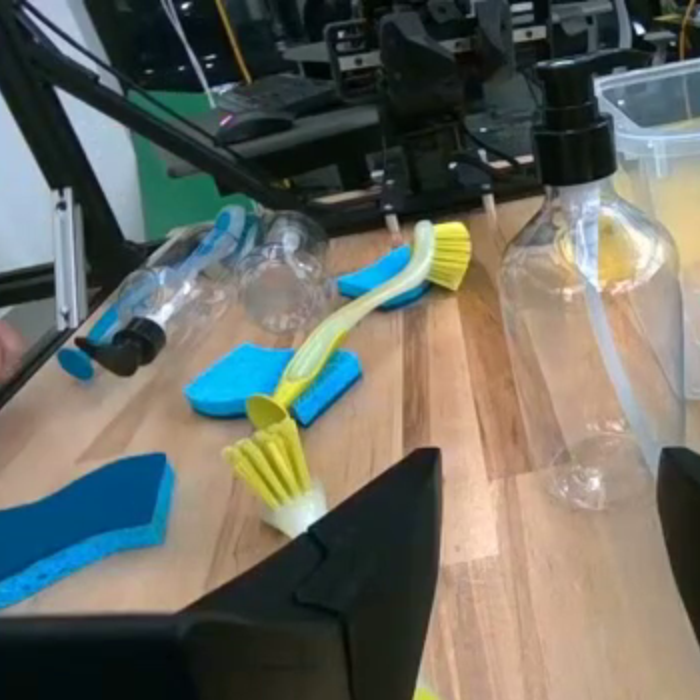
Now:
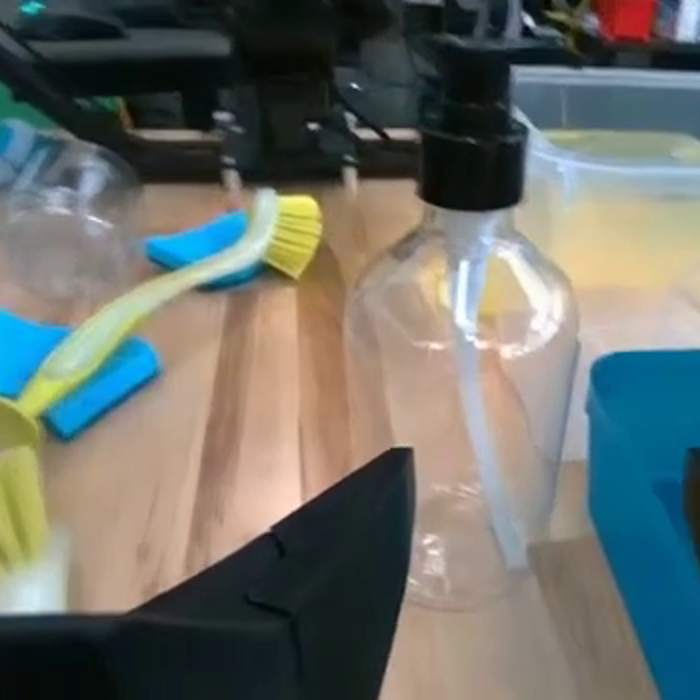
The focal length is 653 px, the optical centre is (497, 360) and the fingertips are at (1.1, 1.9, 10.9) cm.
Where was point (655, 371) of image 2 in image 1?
out of view
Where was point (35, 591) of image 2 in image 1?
[309, 513]
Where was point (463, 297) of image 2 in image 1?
[582, 250]
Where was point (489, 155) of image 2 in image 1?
[584, 139]
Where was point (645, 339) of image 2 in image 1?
out of view
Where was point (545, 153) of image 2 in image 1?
[634, 134]
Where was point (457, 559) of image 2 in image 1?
[614, 480]
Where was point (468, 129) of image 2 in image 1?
[567, 125]
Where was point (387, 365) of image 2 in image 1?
[530, 311]
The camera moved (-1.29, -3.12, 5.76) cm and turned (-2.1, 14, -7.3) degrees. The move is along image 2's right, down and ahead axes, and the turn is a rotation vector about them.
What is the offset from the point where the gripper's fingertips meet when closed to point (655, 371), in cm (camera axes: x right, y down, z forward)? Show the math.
Match in image 1: out of view, so can't triangulate
Depth ≈ 26.9 cm
Right of the camera = (x − centre x) × depth ÷ focal length = (655 − 497) × 26.9 ÷ 653 = 6.5 cm
Down from the camera = (y − centre y) × depth ÷ focal length = (371 − 360) × 26.9 ÷ 653 = 0.5 cm
From the fingertips = (right, down, depth) − fingertips = (6.5, 0.5, 26.9) − (1.1, 1.9, 10.9) = (5.4, -1.4, 16.0) cm
If I closed now, would that point be between the fingertips? no
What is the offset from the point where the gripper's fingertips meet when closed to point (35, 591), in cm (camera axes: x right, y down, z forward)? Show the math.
Match in image 1: (309, 513)
Lens distortion: small
With the camera's turn undone = (309, 513) rotated by (2.1, -14, 7.3) degrees = (102, 465)
Disparity in y = 465 − 591 = -126 px
Pixels from centre = 465 − 360 = 105 px
Depth = (focal length × move down − pixels from centre × move ahead) ÷ disparity = (653 × (-3.12) − 105 × 5.76) ÷ (-126) = (-2037.36 − 604.8) ÷ (-126) = -2642.16 ÷ (-126) = 21.0 cm
Right of the camera ≈ -15.1 cm
Down from the camera ≈ 7.5 cm
From the fingertips = (right, down, depth) − fingertips = (-15.1, 7.5, 21.0) − (1.1, 1.9, 10.9) = (-16.2, 5.6, 10.1) cm
If I closed now, would that point be between the fingertips? no
